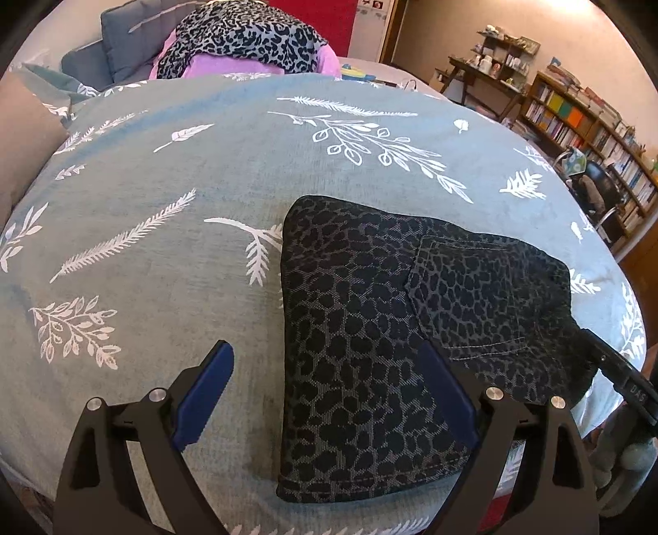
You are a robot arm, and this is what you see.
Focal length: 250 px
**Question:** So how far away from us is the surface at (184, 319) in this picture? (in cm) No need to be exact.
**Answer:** About 17 centimeters

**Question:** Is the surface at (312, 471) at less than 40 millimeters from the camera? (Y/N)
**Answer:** N

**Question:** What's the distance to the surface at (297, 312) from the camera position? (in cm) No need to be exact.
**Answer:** About 15 centimeters

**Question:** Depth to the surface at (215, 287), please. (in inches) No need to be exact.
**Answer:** About 7 inches

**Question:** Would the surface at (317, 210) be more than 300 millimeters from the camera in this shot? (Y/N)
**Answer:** N

